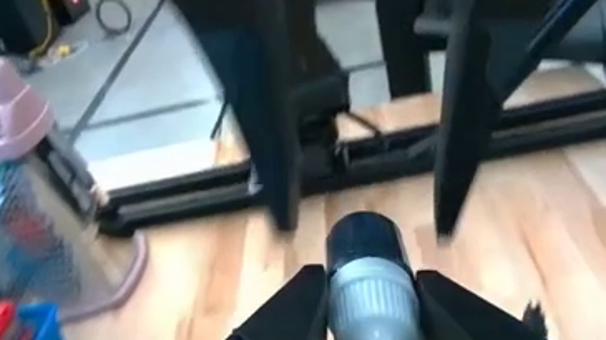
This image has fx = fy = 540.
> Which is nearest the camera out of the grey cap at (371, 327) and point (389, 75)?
grey cap at (371, 327)
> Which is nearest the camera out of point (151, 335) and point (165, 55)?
point (151, 335)
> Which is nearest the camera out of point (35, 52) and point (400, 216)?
point (400, 216)
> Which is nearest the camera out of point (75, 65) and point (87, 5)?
point (75, 65)
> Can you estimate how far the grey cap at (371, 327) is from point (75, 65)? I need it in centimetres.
409
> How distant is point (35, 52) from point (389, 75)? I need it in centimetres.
396
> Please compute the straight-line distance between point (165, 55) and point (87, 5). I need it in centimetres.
152
